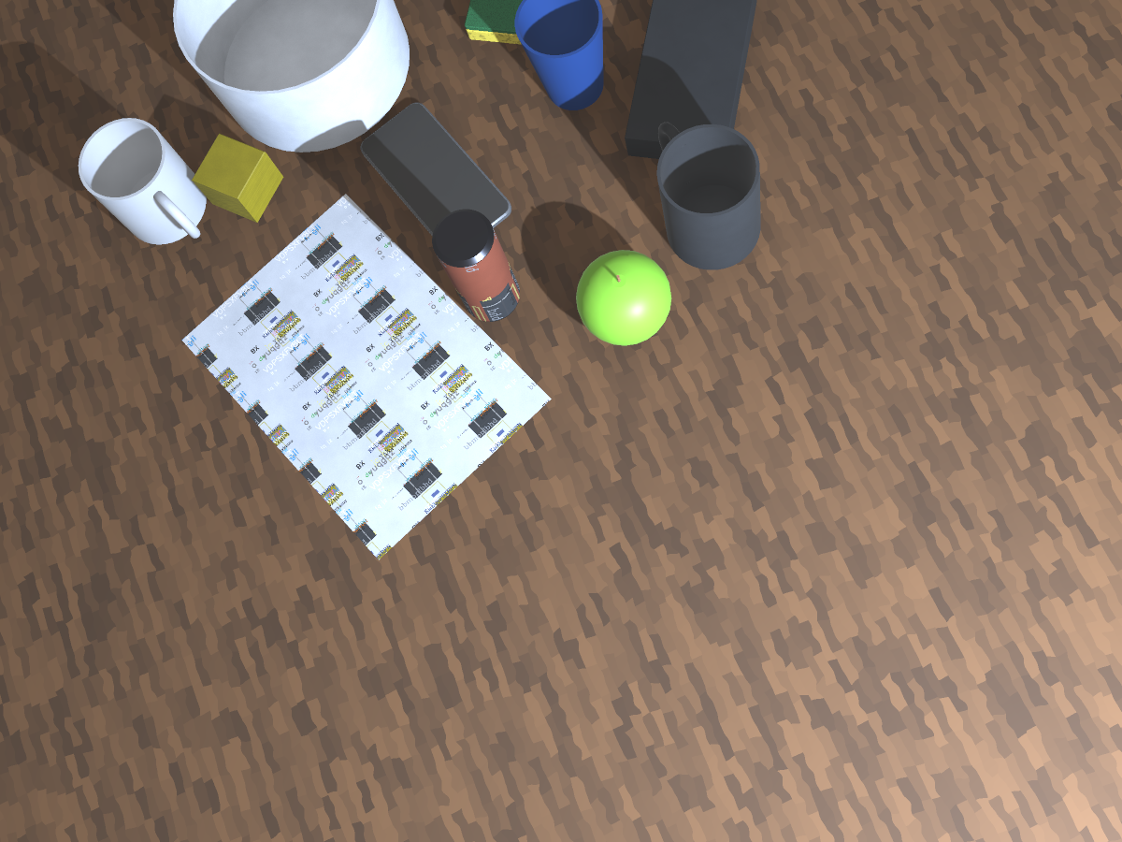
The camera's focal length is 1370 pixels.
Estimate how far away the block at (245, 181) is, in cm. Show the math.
True span: about 7.0 cm
Endpoints: (204, 158), (271, 196)
Span in pixels = sqrt((271 - 204)^2 + (196 - 158)^2) = 77 px
Depth = focal length * true span / span in pixels = 1370 * 7.0 / 77 = 124.5 cm
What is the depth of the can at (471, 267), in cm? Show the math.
True span: about 5.1 cm
Endpoints: (450, 278), (503, 252)
Span in pixels = sqrt((503 - 450)^2 + (278 - 252)^2) = 59 px
Depth = focal length * true span / span in pixels = 1370 * 5.1 / 59 = 118.4 cm
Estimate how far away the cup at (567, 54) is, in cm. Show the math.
True span: about 7.1 cm
Endpoints: (528, 55), (603, 54)
Span in pixels = sqrt((603 - 528)^2 + (55 - 54)^2) = 75 px
Depth = focal length * true span / span in pixels = 1370 * 7.1 / 75 = 129.7 cm
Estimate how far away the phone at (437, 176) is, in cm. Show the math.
True span: about 7.6 cm
Endpoints: (405, 204), (465, 152)
Span in pixels = sqrt((465 - 405)^2 + (204 - 152)^2) = 79 px
Depth = focal length * true span / span in pixels = 1370 * 7.6 / 79 = 131.8 cm
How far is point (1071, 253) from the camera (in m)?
1.204
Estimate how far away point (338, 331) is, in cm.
128.4
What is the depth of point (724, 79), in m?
1.263
